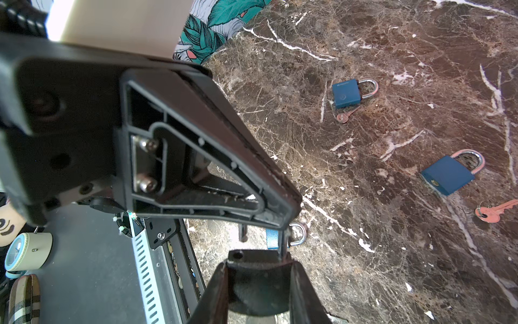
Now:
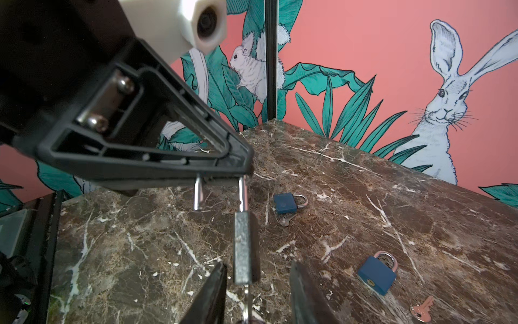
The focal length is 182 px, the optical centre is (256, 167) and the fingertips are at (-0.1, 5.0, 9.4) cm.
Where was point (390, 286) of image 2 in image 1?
[460, 187]
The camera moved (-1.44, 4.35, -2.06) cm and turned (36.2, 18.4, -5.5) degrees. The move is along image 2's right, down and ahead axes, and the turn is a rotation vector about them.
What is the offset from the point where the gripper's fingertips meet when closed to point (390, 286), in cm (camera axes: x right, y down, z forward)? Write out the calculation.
Same point in image 1: (460, 187)
Lens distortion: small, but non-square pixels can throw off triangulation
Depth by eye ≈ 24.6 cm
Right of the camera ≈ 18.1 cm
Down from the camera ≈ 15.1 cm
From the fingertips = (right, down, depth) - fingertips = (18.1, 15.1, 24.6) - (-0.1, 5.0, 9.4) = (18.2, 10.1, 15.2) cm
If I closed now, would that point be between the fingertips? no
